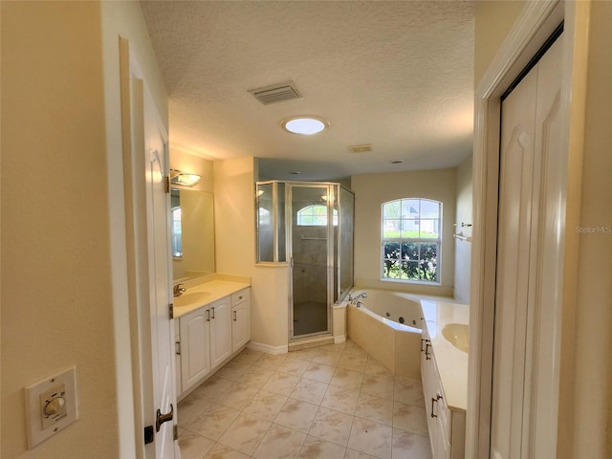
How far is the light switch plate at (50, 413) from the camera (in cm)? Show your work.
Opposite edges: (74, 366), (28, 448)
True size ≈ 19.1 cm
Size in pixels = √((74 - 28)² + (448 - 366)²) = 94 px
Focal length ≈ 240 px
Depth = focal length · true size / size in pixels = 240 · 19.1 / 94 = 48.8 cm
